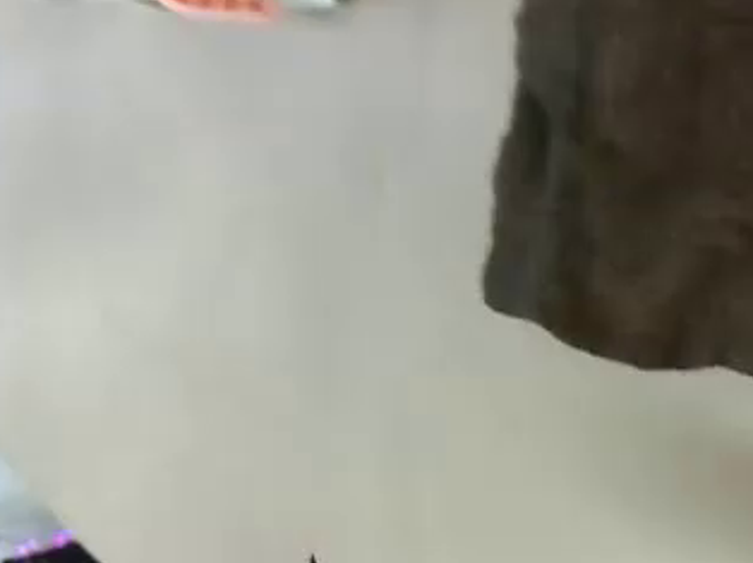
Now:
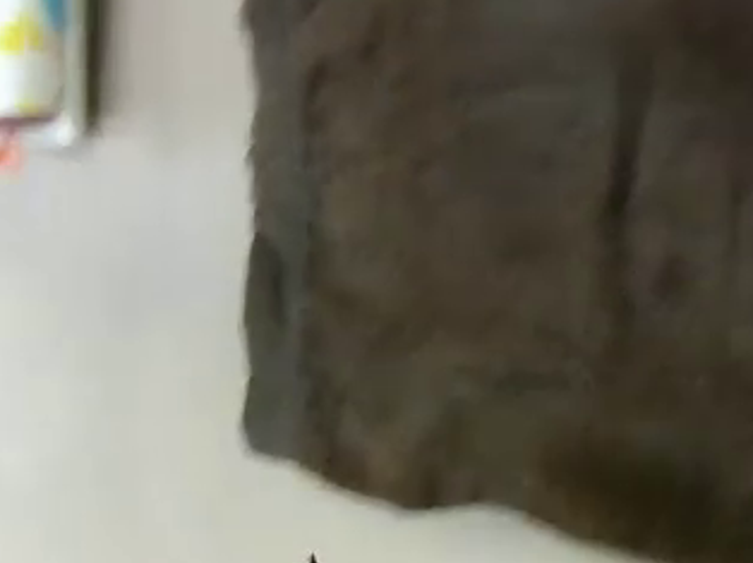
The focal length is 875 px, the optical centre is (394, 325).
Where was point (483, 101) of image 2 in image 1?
out of view
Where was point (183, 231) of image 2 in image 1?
[438, 90]
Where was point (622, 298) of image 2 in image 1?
out of view
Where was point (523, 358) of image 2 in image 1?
out of view
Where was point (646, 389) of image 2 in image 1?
out of view
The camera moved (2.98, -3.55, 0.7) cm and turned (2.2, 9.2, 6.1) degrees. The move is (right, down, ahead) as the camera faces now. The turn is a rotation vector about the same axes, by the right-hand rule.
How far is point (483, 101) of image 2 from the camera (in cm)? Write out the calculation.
Match in image 1: out of view, so can't triangulate
Estimated depth: about 20.4 cm
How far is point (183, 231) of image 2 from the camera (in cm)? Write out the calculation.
Match in image 1: (438, 90)
Lens distortion: small
With the camera's turn undone = (438, 90) rotated by (-2.2, -9.2, -6.1) degrees = (274, 128)
Shift in y = 128 - 231 = -103 px
Pixels from centre = 128 - 325 = -197 px
Depth = (focal length * move down - pixels from centre * move ahead) / shift = (875 * (-3.55) - (-197) * 0.7) / (-103) = (-3106.25 - (-137.9)) / (-103) = -2968.35 / (-103) = 28.8 cm
